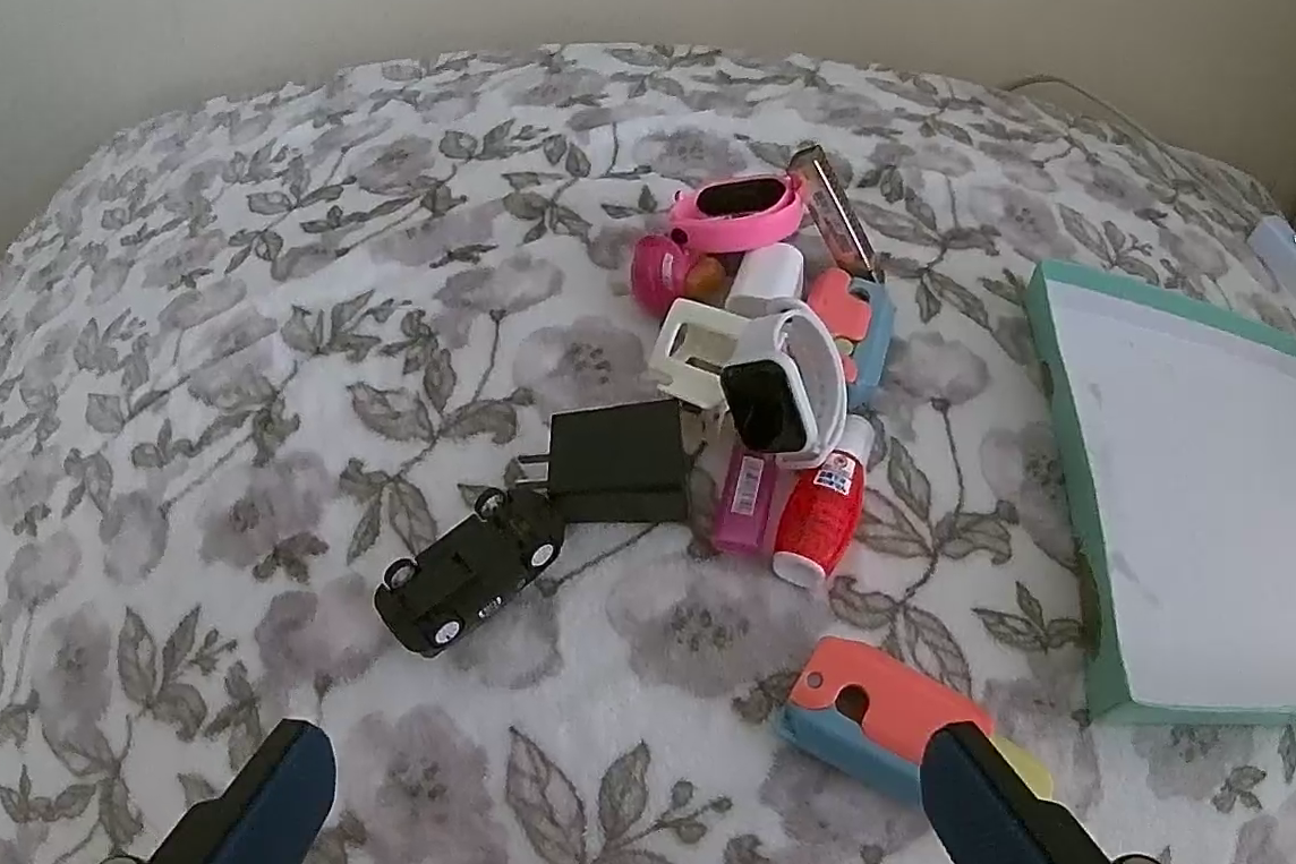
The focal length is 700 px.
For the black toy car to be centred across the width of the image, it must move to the right.
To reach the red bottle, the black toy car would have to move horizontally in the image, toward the right.
